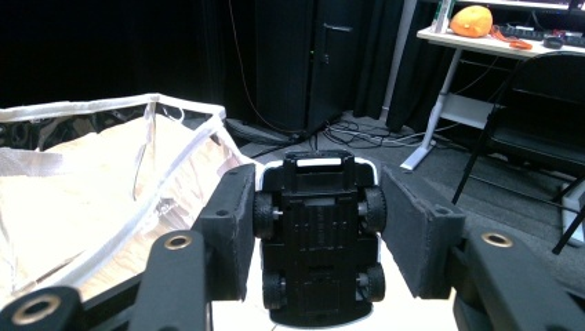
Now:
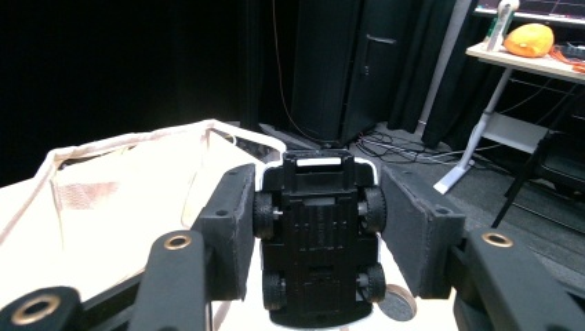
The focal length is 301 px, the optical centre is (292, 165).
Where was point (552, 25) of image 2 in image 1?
[491, 7]
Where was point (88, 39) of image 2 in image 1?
[33, 36]
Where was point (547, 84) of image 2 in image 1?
[493, 63]
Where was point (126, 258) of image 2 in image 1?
[78, 238]
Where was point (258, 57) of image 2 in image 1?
[218, 51]
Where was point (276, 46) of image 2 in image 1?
[236, 39]
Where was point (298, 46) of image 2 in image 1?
[258, 38]
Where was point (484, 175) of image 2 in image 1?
[446, 154]
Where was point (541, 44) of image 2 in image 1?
[482, 24]
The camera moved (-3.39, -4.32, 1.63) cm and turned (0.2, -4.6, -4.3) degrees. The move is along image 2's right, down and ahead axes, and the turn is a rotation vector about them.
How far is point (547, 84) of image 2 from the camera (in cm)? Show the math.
Match in image 1: (493, 63)
Lens distortion: small
Corrected for the turn = (493, 63) rotated by (-0.2, 4.6, 4.3) degrees = (537, 75)
Shift in x = 537 − 547 = -10 px
Pixels from centre = 537 − 292 = 245 px
Depth = (focal length × move right − pixels from centre × move ahead) / shift = (301 × (-3.39) − 245 × 1.63) / (-10) = (-1020.39 − 399.35) / (-10) = -1419.74 / (-10) = 142.0 cm
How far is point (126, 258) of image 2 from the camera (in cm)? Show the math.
Match in image 1: (78, 238)
Lens distortion: small
Corrected for the turn = (78, 238) rotated by (-0.2, 4.6, 4.3) degrees = (108, 221)
Shift in y = 221 − 258 = -37 px
Pixels from centre = 221 − 165 = 56 px
Depth = (focal length × move down − pixels from centre × move ahead) / shift = (301 × (-4.32) − 56 × 1.63) / (-37) = (-1300.32 − 91.28) / (-37) = -1391.6 / (-37) = 37.6 cm
